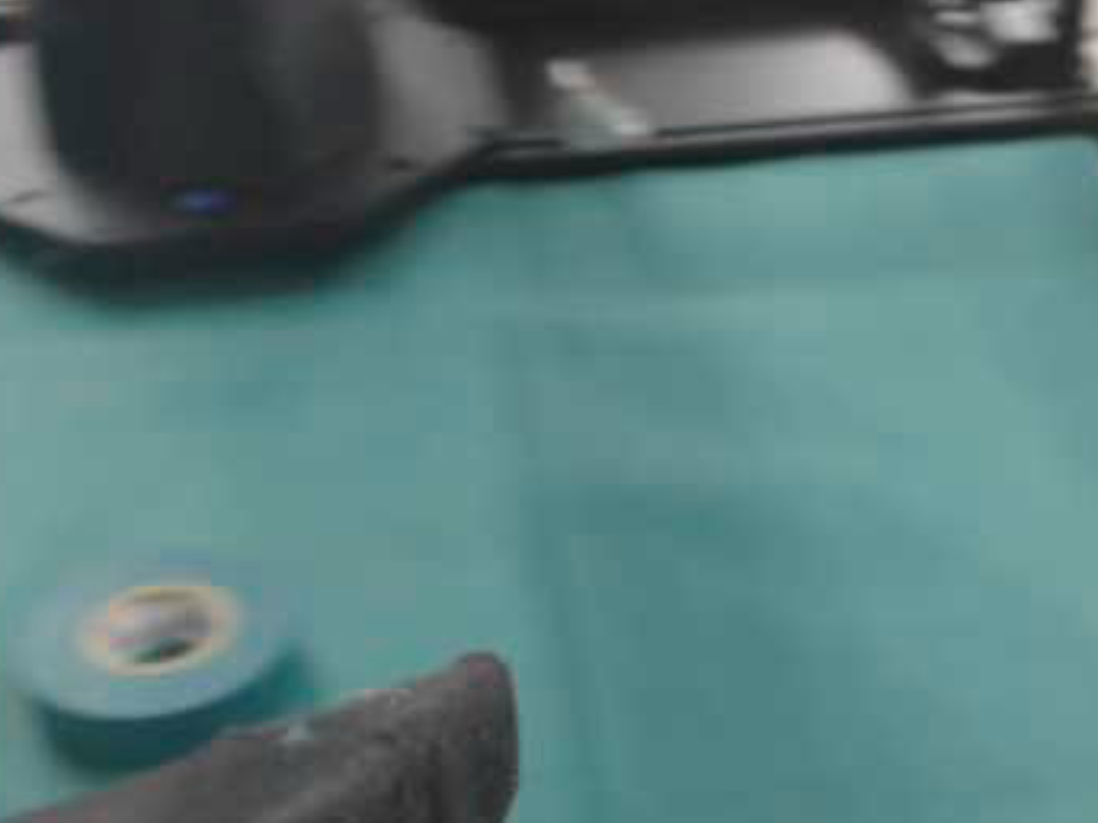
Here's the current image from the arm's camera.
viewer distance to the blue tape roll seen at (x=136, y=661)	556 millimetres
